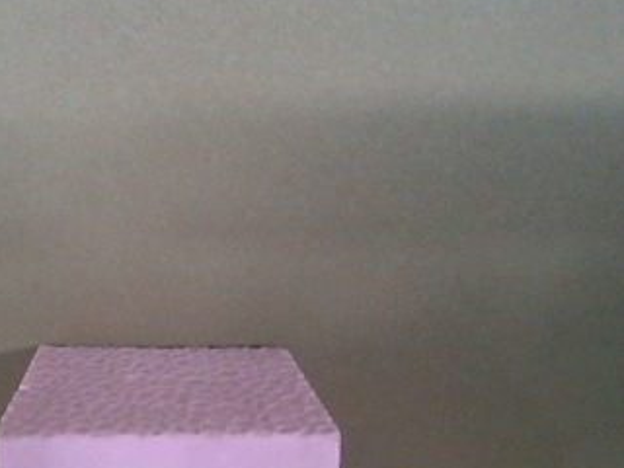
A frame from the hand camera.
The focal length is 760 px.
From the lens, the spot at (529,291) is about 19 centimetres away.
The distance from the camera to the spot at (299,192) is 17 centimetres.
From where the picture was taken, the spot at (264,94) is about 17 centimetres away.
From the look of it, the spot at (377,170) is 18 centimetres from the camera.
Measured point to point, the spot at (299,192) and the spot at (529,291) are 6 centimetres apart.
